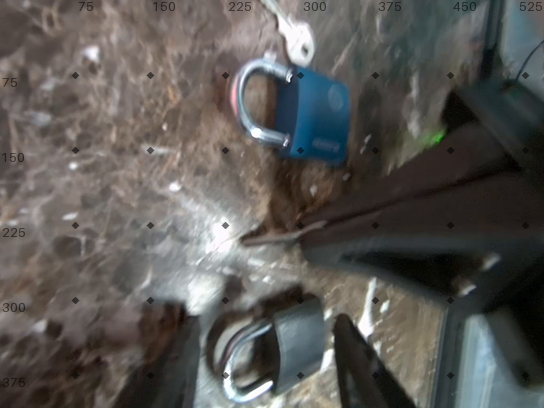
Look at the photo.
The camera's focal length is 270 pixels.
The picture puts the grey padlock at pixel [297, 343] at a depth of 112 millimeters.
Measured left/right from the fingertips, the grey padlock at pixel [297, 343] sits 15 millimeters to the right.
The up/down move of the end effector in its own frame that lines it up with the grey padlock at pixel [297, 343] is 21 millimeters down.
